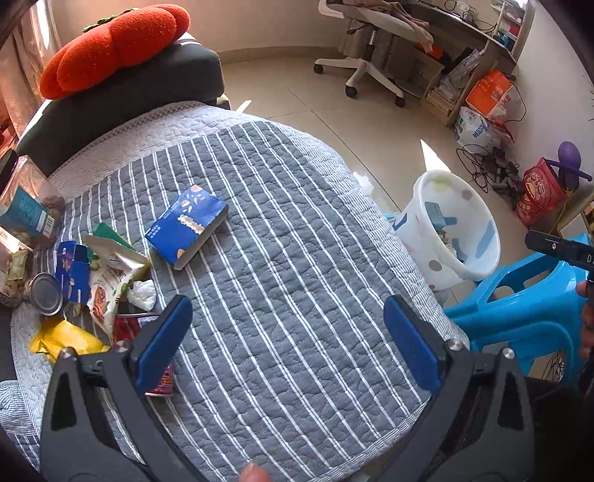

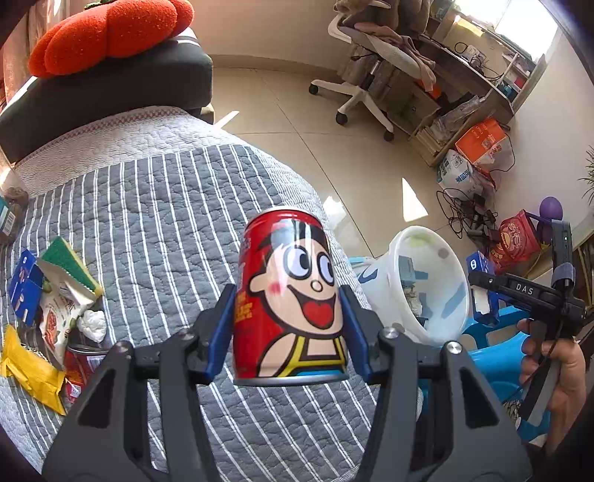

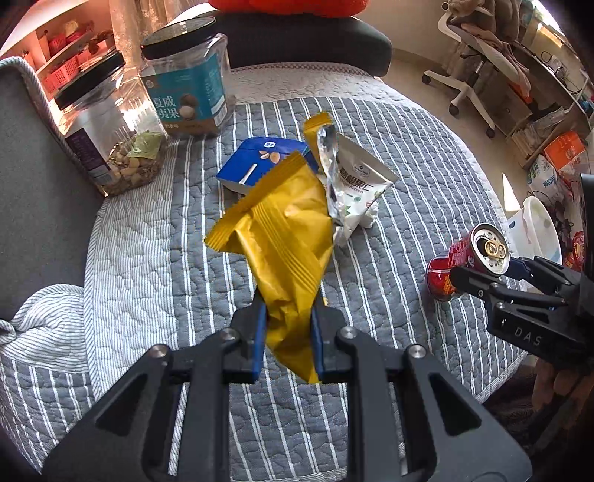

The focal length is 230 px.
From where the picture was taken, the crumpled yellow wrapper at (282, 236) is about 9.8 cm away.
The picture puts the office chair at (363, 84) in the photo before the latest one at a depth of 106.4 cm.
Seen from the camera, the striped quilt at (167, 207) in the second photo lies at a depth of 25.5 cm.
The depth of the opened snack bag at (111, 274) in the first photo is 19.0 cm.
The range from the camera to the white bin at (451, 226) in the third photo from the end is 36.4 cm.
